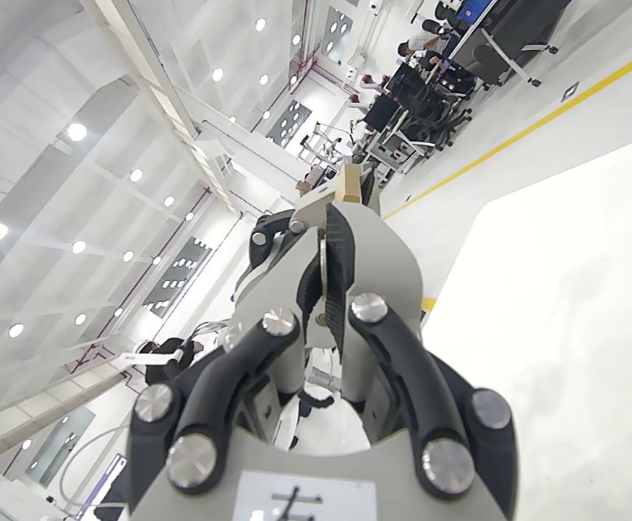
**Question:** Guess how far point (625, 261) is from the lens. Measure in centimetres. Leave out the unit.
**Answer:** 30.5

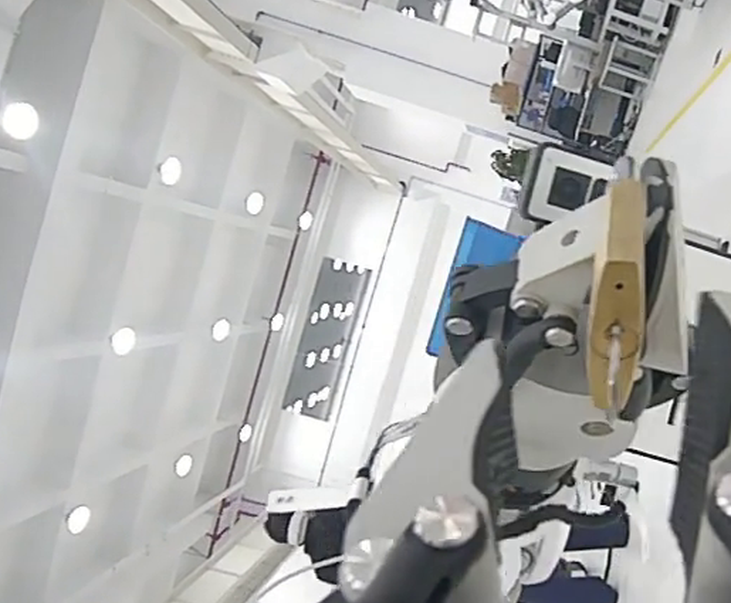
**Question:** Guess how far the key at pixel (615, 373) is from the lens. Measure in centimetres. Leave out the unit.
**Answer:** 15.2

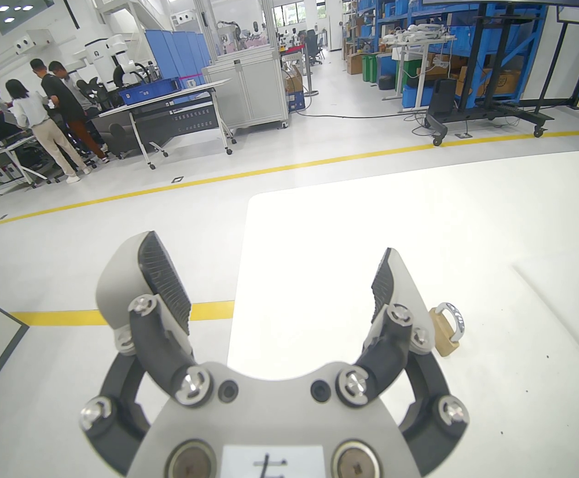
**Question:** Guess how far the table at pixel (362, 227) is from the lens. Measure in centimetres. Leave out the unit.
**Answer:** 40.0

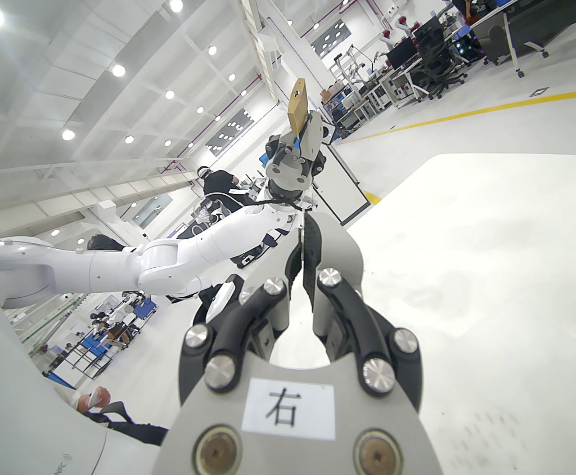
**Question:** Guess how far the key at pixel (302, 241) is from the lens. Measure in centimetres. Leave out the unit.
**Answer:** 13.3

